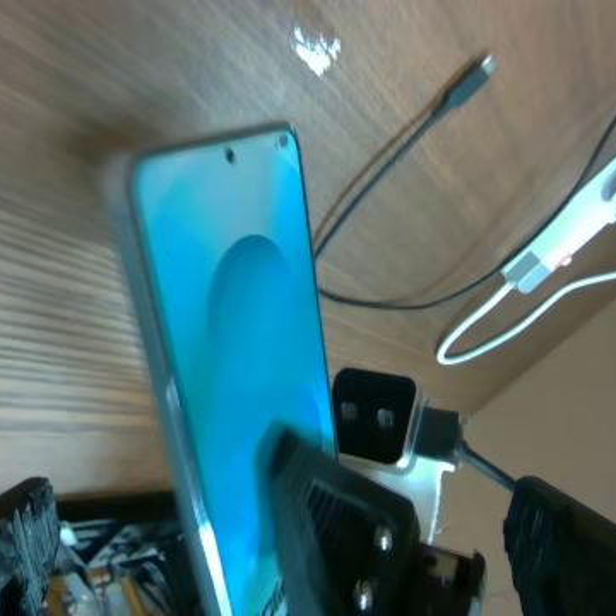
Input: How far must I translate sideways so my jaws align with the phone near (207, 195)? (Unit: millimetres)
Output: 17mm to the left
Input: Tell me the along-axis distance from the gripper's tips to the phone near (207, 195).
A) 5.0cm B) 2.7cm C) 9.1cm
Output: A
